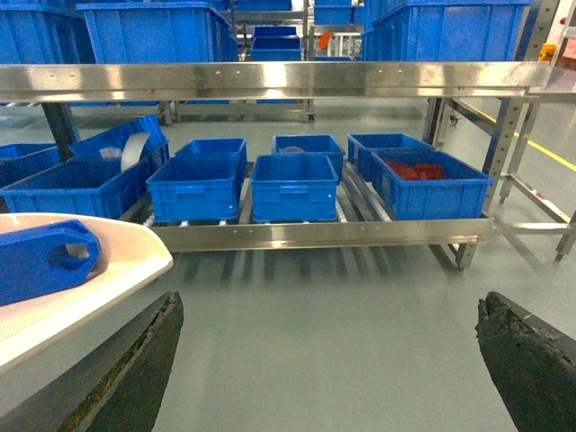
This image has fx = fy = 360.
distance from camera to the point at 433,232: 4.3 ft
estimated depth of the point at 472,214: 4.4 ft
spatial distance the point at 333,278 to the point at 440,227: 1.7 ft
the point at 117,191 depth: 4.4 ft
range to the point at 333,278: 5.2 ft
depth of the point at 534,193: 6.0 ft
camera-to-point at 440,227 distance: 4.3 ft
camera-to-point at 174,207 distance: 4.4 ft
